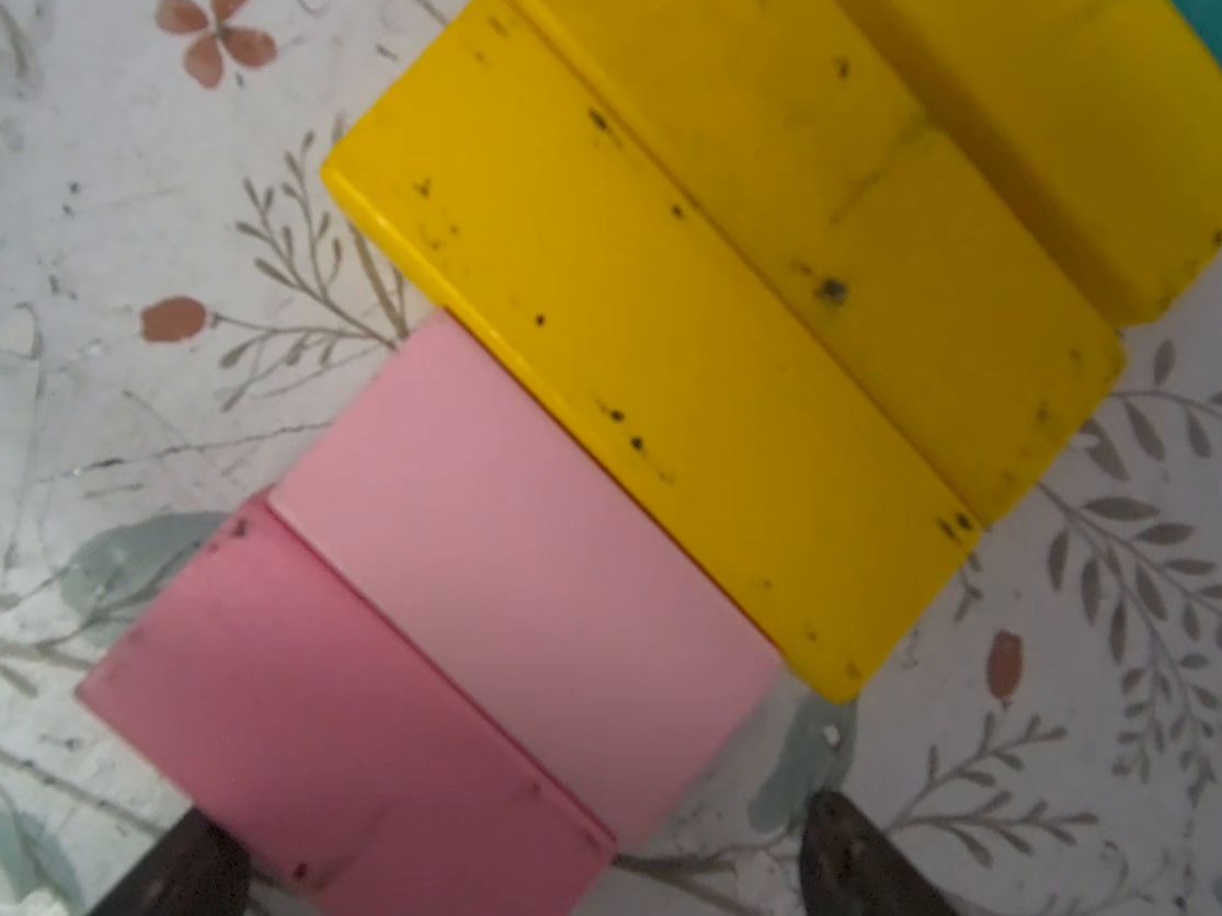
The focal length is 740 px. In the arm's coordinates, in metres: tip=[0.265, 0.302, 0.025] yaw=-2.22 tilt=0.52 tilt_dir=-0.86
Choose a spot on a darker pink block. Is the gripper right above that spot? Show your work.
Darker pink block: pixel (347, 755)
Going straight down, the gripper lands at: (530, 845)
Gap right in the picture ~ -0.022 m
Gap up in the picture ~ 0.014 m
Picture right, in the arm's axes = (cos(yaw), sin(yaw)) = (cos(-2.22), sin(-2.22)) = (-0.605, -0.797)
Picture up, in the arm's axes = (-sin(yaw), cos(yaw)) = (0.797, -0.605)
Move = gap right * picture right + gap up * picture up = -0.022 * (-0.605, -0.797) + 0.014 * (0.797, -0.605) = (0.024, 0.009) m
Target = tip + move = (0.265, 0.302) + (0.024, 0.009) = (0.289, 0.311) m
Length of the move = sqrt(0.024**2 + 0.009**2) = 0.026 m
Lined up (within 0.02 m)? 0.026 >= 0.02, so no
